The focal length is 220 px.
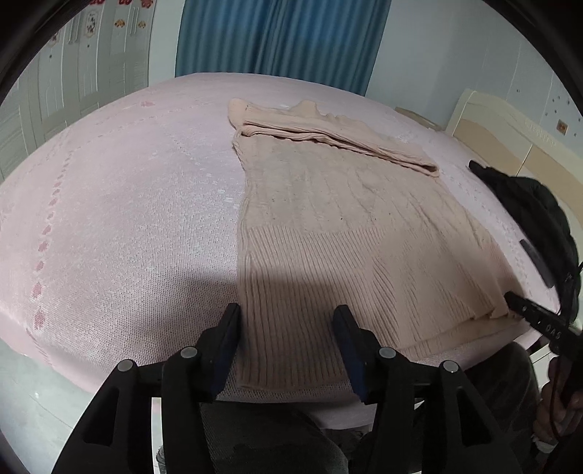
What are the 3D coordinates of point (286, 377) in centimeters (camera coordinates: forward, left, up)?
(10.6, 0.1, -6.6)

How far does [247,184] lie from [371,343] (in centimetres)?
18.1

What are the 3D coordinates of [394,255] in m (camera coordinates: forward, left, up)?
(0.175, -0.090, -0.002)

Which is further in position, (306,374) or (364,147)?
(364,147)

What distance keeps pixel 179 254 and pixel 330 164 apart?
8.22 inches

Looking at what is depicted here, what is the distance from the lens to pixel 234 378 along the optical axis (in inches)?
4.02

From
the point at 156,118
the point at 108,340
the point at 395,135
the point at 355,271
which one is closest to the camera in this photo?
the point at 108,340

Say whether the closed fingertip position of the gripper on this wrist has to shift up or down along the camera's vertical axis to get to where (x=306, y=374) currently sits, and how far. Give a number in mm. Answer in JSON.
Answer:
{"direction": "down", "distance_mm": 30}

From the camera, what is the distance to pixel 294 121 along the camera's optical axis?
330 millimetres

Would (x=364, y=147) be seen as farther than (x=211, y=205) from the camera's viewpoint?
Yes

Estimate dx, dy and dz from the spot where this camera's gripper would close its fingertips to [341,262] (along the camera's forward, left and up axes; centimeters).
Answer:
(2.9, -4.0, 2.8)

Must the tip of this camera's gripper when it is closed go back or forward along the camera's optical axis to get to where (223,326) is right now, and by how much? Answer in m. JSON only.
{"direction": "back", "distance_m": 0.037}

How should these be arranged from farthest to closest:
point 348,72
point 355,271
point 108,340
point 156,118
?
1. point 348,72
2. point 156,118
3. point 355,271
4. point 108,340

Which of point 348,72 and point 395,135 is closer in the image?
point 395,135

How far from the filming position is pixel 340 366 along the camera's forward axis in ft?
0.368

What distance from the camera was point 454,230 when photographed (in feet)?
0.744

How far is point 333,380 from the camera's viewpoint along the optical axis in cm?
10.8

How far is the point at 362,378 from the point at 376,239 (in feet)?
0.460

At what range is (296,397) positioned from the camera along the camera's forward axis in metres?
0.103

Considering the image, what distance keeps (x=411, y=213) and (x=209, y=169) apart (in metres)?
0.231

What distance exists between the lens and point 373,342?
8.3 centimetres

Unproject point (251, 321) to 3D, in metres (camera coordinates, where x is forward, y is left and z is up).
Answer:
(0.121, 0.020, -0.038)

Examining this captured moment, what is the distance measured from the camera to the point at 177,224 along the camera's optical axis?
16.0cm

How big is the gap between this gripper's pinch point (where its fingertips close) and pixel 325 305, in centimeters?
2.4

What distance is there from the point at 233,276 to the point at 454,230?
26.3 centimetres

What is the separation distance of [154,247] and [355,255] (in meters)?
0.151

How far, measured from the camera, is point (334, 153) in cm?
29.3
